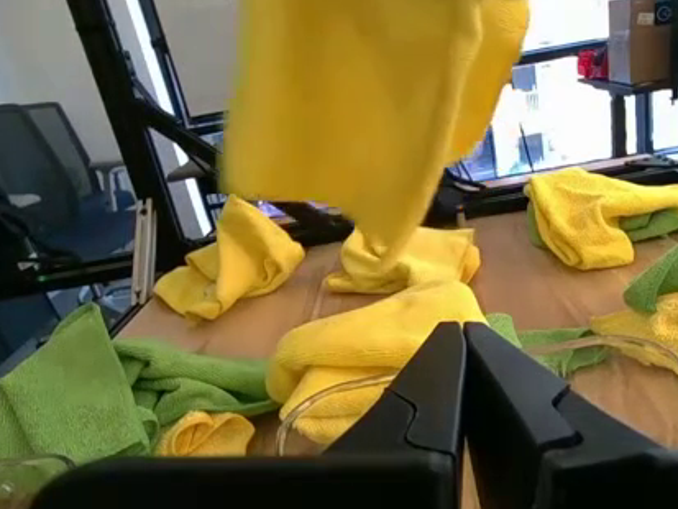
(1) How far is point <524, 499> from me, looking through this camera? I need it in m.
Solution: 0.063 meters
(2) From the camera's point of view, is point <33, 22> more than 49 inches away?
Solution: Yes
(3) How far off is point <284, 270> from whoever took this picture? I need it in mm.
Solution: 637 millimeters
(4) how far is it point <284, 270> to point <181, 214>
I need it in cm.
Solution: 29.0 centimeters
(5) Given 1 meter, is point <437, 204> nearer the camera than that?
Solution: Yes
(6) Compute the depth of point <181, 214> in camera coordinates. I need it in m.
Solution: 0.854 meters
